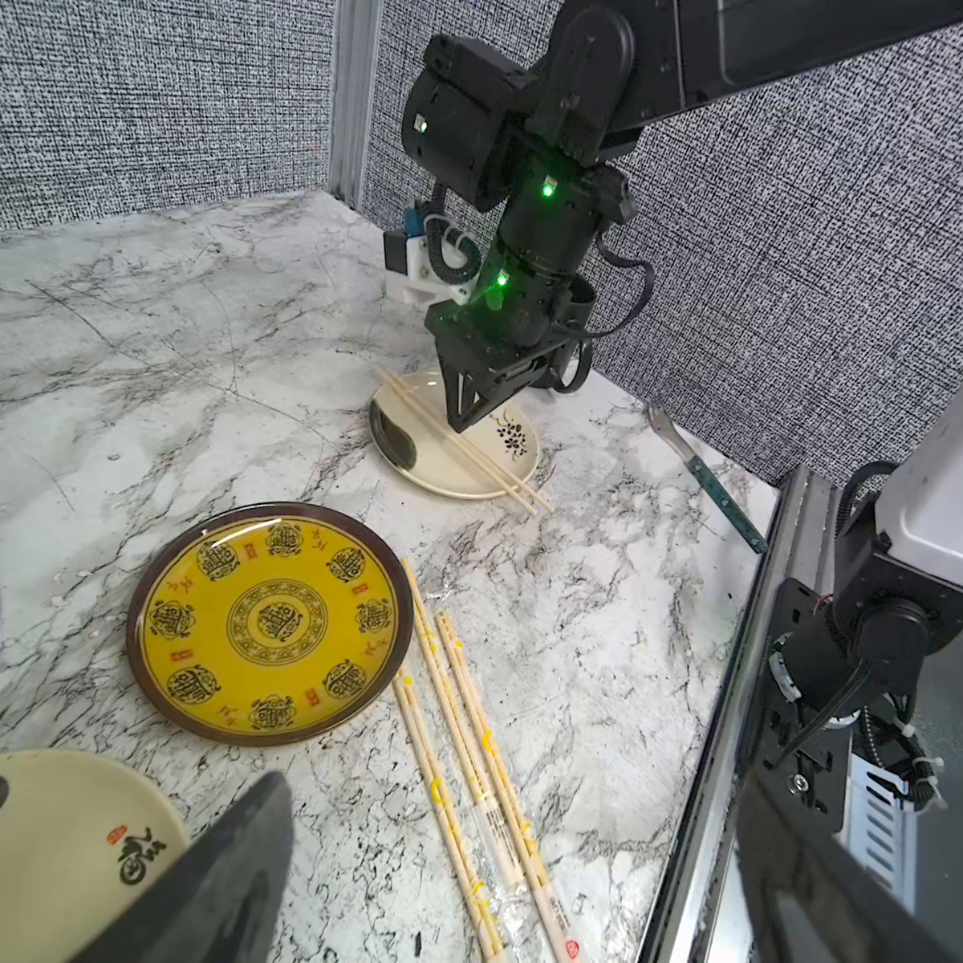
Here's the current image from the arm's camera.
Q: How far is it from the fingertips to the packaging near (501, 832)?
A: 0.216 metres.
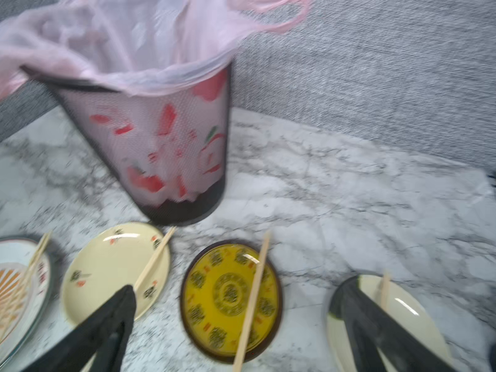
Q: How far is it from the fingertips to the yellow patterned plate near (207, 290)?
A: 0.257 metres.
